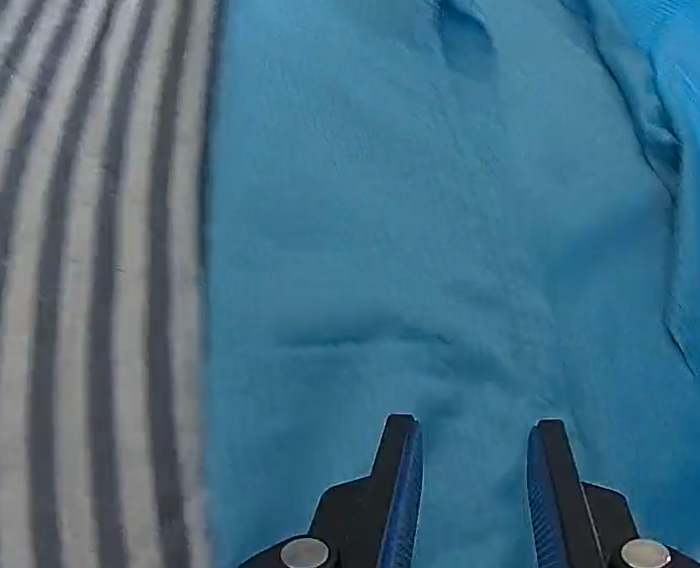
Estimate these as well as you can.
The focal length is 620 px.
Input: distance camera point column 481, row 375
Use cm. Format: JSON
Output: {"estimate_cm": 26.0}
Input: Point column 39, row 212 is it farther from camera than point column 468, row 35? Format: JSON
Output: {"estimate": false}
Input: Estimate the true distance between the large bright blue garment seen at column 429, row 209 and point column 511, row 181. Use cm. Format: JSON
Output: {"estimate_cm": 6.7}
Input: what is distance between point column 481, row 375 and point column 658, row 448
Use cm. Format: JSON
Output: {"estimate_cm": 10.4}
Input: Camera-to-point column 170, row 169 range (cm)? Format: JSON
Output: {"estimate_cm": 28.9}
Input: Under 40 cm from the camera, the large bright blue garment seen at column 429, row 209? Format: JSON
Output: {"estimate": true}
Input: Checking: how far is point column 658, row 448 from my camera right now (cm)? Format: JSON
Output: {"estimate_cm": 27.4}
